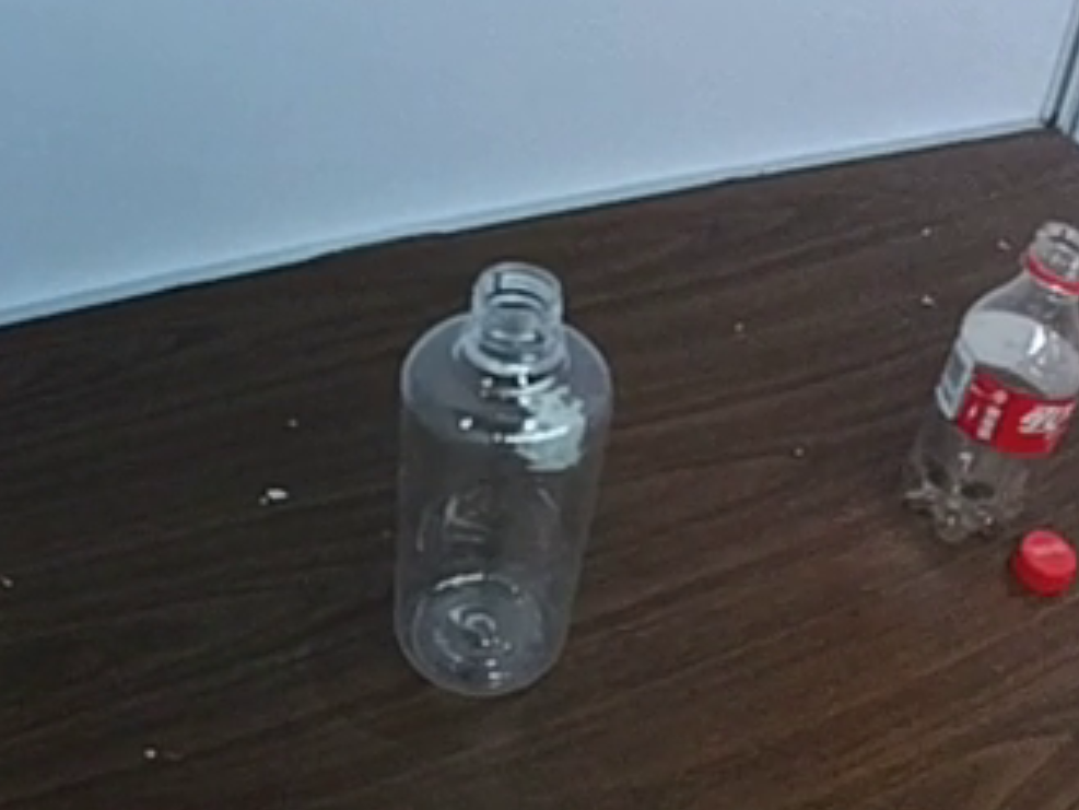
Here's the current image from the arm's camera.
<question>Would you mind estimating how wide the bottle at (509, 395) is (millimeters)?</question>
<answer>Maybe 63 mm.</answer>
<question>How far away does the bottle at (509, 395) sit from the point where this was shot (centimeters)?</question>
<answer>Roughly 33.1 cm.</answer>
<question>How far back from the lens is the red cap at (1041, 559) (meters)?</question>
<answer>Depth: 0.445 m.</answer>
